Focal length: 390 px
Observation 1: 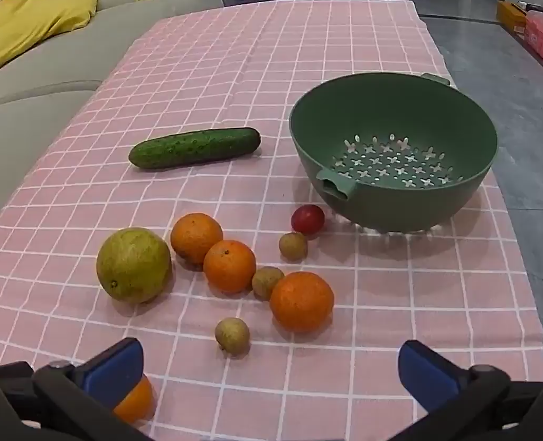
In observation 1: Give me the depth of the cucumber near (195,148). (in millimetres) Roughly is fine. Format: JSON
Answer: {"value_mm": 443}
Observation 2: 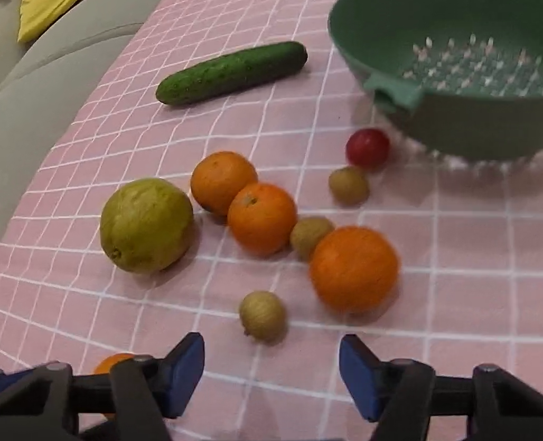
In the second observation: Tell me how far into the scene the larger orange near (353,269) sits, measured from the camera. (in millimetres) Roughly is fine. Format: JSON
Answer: {"value_mm": 186}
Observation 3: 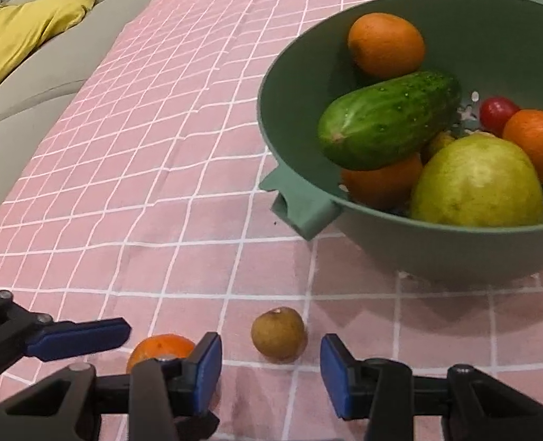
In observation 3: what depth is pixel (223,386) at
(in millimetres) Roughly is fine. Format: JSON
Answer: {"value_mm": 186}
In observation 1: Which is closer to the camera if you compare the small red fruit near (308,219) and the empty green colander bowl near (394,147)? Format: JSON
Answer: {"value": "small red fruit"}
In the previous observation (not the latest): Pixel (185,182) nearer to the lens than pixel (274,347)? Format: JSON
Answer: {"value": false}
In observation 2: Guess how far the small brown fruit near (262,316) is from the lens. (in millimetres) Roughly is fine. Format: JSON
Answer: {"value_mm": 209}
